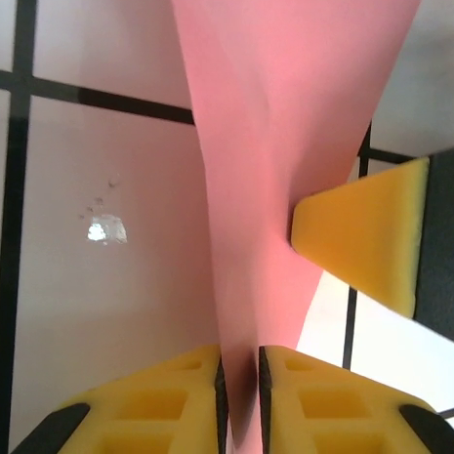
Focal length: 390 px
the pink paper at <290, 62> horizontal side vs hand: right
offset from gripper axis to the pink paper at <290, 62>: 1.3 centimetres to the right, 6.4 centimetres up
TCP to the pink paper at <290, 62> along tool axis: 4.9 centimetres
